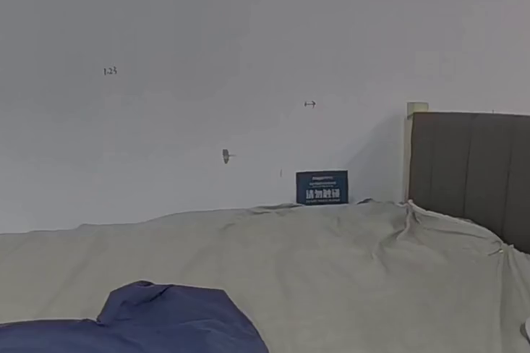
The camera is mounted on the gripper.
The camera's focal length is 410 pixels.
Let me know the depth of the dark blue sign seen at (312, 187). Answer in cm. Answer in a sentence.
The z-distance from the camera to the dark blue sign seen at (312, 187) is 128.2 cm.

